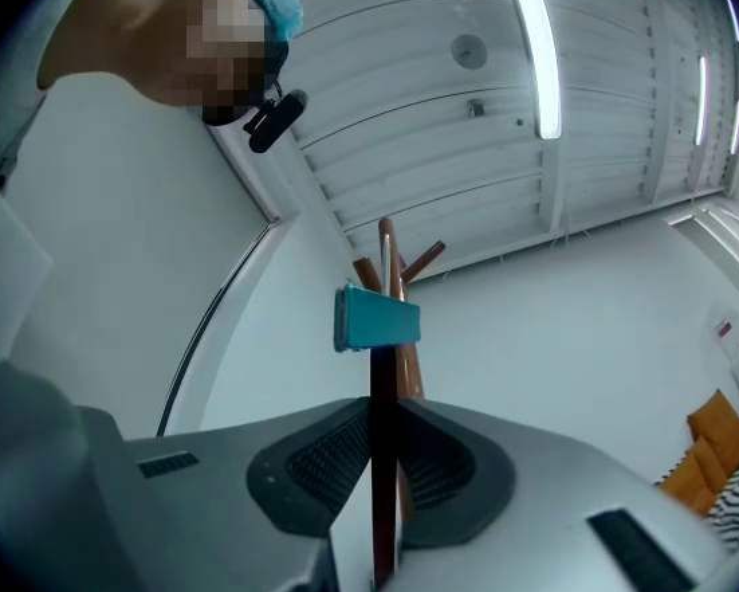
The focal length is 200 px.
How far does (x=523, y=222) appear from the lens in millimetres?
1641

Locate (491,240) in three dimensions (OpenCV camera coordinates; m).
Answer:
(1.152, -0.533, 1.709)

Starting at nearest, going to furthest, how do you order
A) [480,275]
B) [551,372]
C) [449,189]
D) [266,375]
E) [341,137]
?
1. [266,375]
2. [551,372]
3. [341,137]
4. [449,189]
5. [480,275]

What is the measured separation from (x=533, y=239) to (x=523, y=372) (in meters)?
1.27

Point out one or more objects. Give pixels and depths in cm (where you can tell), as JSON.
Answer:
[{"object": "teal clip", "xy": [378, 320]}, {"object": "bar", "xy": [384, 473], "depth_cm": 9.6}]

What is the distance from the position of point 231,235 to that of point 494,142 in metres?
1.90

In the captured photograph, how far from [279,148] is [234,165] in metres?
0.31

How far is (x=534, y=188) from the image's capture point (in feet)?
4.58

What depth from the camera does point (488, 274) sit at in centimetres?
168.9

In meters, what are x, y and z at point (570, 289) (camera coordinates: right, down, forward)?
(1.636, -0.069, 1.224)

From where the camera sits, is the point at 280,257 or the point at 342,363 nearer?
the point at 280,257

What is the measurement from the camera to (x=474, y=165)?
4.384ft

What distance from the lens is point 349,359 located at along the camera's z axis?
137.3cm

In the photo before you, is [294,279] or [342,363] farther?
[342,363]

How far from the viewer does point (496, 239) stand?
1.69 meters

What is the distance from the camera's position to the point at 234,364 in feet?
1.79

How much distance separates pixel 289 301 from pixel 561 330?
1756mm

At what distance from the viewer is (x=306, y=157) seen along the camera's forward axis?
1326 mm
